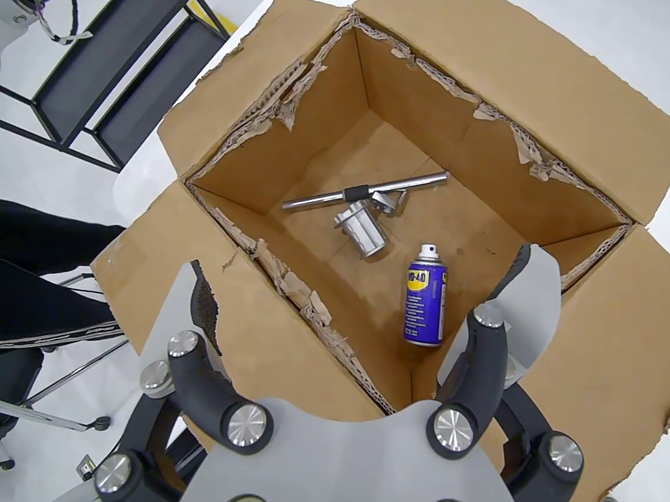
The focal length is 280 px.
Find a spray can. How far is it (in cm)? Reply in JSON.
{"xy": [424, 304], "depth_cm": 31.3}
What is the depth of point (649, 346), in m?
0.183
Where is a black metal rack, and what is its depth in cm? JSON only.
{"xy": [118, 50], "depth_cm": 93.2}
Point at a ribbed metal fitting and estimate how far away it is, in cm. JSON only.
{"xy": [363, 229], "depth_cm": 34.4}
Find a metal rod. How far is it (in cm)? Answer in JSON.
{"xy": [365, 190], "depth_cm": 37.5}
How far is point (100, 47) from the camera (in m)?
0.949
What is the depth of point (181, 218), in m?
0.254
